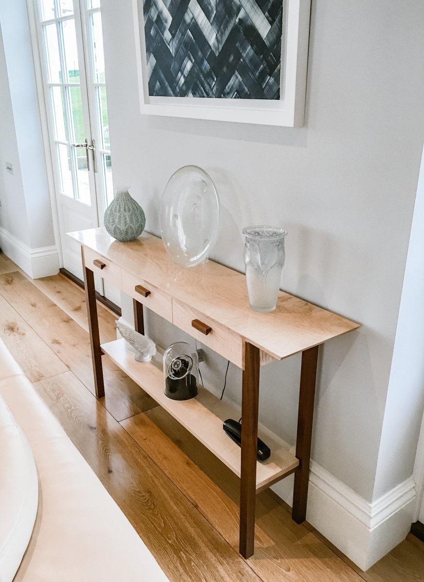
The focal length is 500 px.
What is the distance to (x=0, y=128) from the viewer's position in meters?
3.94

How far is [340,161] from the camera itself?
1.31 meters

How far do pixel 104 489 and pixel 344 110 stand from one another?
1060 millimetres

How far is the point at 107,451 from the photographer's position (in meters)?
2.02

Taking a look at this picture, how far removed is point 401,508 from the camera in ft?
5.14

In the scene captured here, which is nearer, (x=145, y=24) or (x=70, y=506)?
(x=70, y=506)

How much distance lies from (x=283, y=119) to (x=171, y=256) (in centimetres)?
64

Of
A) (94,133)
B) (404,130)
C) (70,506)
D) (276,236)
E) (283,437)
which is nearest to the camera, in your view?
(70,506)

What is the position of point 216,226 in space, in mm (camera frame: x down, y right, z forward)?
(-218, 16, 1699)

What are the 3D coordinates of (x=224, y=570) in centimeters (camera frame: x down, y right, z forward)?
(85, 4, 152)

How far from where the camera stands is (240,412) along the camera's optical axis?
5.93 feet

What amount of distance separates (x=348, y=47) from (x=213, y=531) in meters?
1.49

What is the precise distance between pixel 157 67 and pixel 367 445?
1.50 metres

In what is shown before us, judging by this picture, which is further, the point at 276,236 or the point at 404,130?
the point at 276,236

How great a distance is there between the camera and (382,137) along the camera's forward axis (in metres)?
1.20

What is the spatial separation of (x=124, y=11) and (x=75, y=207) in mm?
1687

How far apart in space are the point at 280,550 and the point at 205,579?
257mm

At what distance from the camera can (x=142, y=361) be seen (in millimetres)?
2123

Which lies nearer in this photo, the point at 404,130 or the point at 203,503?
the point at 404,130

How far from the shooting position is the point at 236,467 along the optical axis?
1.51 metres

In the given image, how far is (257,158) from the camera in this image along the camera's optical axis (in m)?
1.57

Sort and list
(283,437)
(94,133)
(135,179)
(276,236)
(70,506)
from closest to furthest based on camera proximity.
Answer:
(70,506), (276,236), (283,437), (135,179), (94,133)

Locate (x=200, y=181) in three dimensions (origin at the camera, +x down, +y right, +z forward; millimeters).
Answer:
(-372, -40, 1695)
